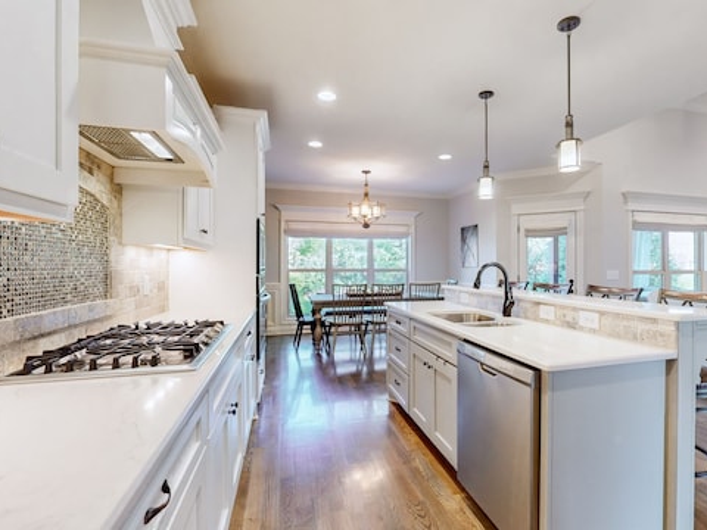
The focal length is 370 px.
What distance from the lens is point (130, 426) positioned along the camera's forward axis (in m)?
0.88

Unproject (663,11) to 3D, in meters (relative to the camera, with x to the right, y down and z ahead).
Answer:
(1.68, -1.38, 1.83)

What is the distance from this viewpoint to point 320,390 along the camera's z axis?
11.8ft

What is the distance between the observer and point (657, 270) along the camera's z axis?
15.9 ft

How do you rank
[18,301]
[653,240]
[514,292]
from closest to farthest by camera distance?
[18,301]
[514,292]
[653,240]

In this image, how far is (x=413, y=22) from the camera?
206 centimetres

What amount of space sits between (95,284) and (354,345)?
4038mm

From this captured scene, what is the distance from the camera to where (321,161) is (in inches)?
192

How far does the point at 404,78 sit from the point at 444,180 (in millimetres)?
3313

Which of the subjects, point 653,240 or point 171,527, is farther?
point 653,240

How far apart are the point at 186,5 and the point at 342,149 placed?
8.71 ft

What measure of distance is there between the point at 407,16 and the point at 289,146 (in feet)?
8.16

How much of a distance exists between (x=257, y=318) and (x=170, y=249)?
0.76 metres

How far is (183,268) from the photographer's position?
9.39ft

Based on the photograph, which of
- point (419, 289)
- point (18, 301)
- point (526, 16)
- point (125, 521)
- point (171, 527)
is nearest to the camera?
point (125, 521)

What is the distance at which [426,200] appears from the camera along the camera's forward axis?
7.04 meters

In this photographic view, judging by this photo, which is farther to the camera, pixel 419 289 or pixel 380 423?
pixel 419 289

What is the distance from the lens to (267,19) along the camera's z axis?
6.91ft

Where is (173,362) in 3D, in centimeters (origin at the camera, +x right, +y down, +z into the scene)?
(-60, 33, 133)

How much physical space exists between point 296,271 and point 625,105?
16.9ft

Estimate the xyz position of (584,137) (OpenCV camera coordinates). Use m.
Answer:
(2.53, -1.39, 3.78)

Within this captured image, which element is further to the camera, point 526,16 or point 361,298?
point 361,298

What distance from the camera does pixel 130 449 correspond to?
2.52 feet
